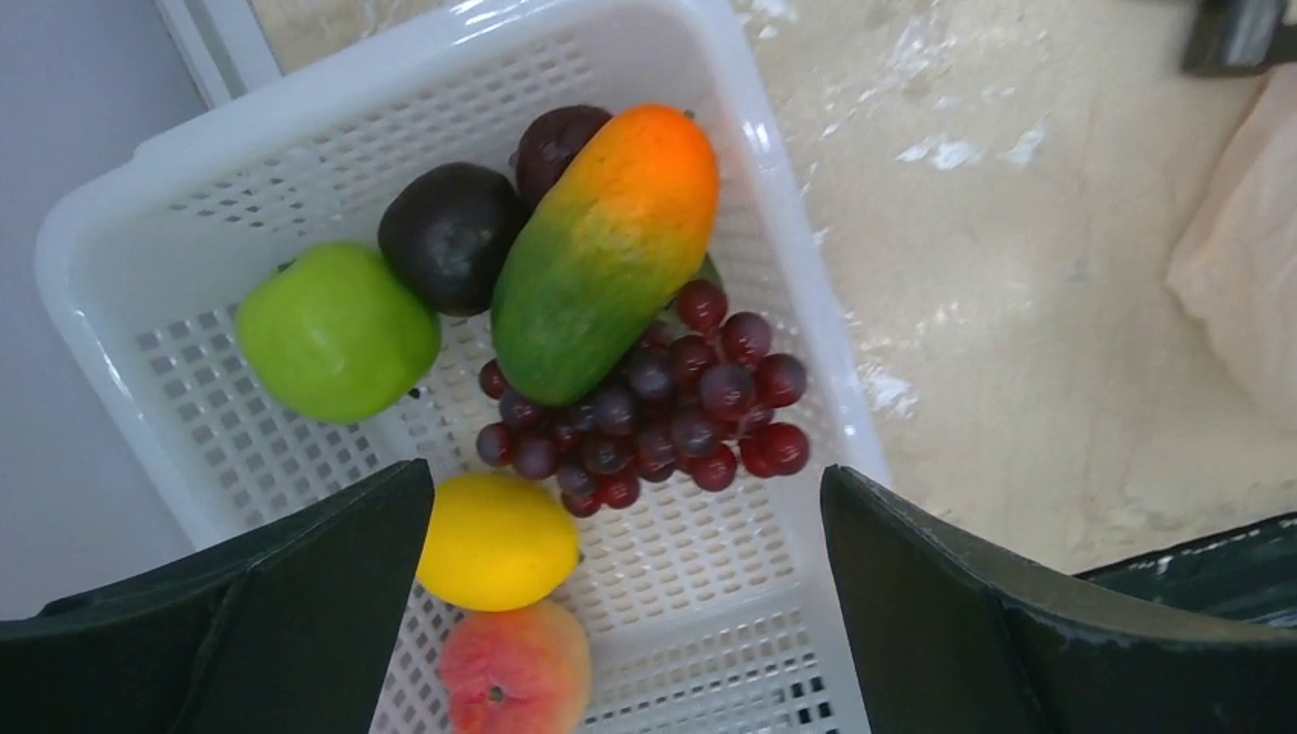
The wrinkled green fruit at 335,332 is roughly 70 mm across.
